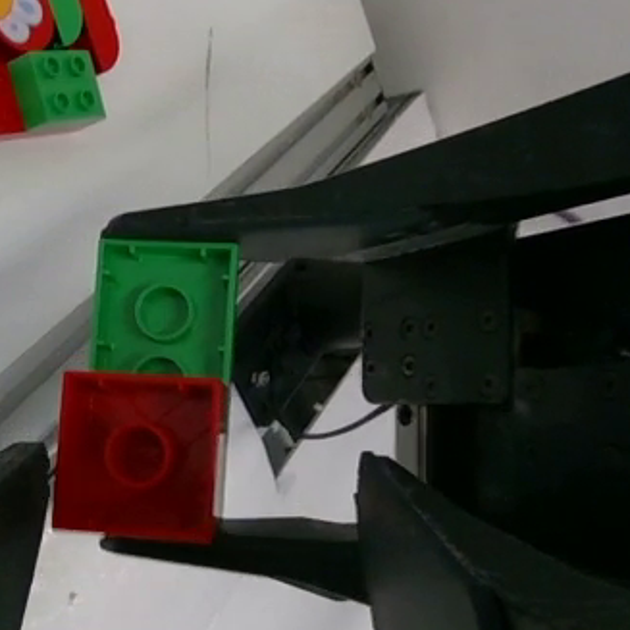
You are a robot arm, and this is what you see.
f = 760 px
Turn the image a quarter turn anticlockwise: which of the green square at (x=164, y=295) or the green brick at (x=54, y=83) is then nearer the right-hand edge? the green square
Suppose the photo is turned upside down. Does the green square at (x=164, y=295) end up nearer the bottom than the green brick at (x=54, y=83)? no
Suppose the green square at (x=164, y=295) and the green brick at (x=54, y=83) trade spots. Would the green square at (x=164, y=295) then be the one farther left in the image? yes
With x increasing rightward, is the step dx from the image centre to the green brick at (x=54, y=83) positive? no
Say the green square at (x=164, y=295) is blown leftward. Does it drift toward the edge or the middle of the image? the edge
